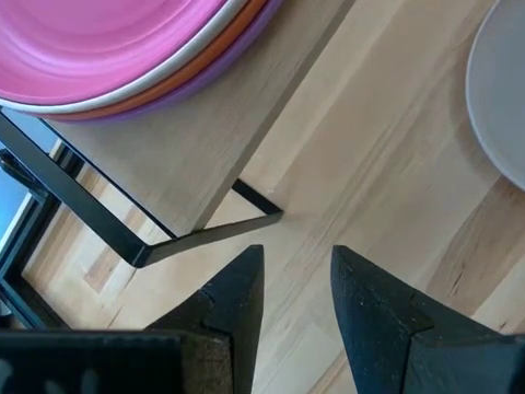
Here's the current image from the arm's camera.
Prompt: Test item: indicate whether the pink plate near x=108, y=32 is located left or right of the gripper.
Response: It's left for the pink plate near x=108, y=32.

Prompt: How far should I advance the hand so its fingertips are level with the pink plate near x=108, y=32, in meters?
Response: Looks like 0.057 meters.

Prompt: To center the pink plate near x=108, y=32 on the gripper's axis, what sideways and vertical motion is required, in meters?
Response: Go 0.075 meters to the left and 0.070 meters up.

